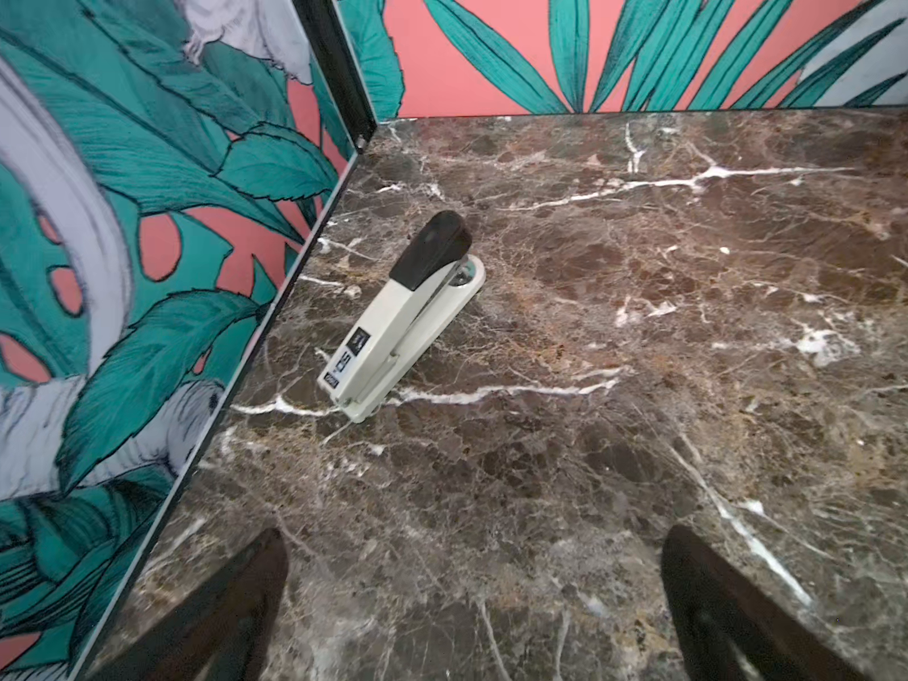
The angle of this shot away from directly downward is 33°.
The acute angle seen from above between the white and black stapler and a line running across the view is 50°.
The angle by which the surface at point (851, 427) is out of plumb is 90°.
